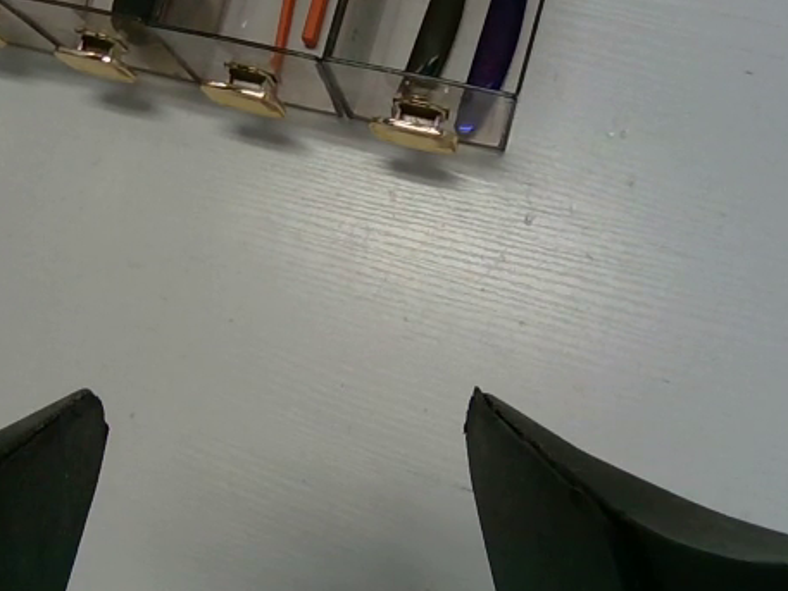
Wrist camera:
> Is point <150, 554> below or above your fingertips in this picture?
below
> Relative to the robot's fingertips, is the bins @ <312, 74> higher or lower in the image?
higher
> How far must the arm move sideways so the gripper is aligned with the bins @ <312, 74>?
right by 5 mm
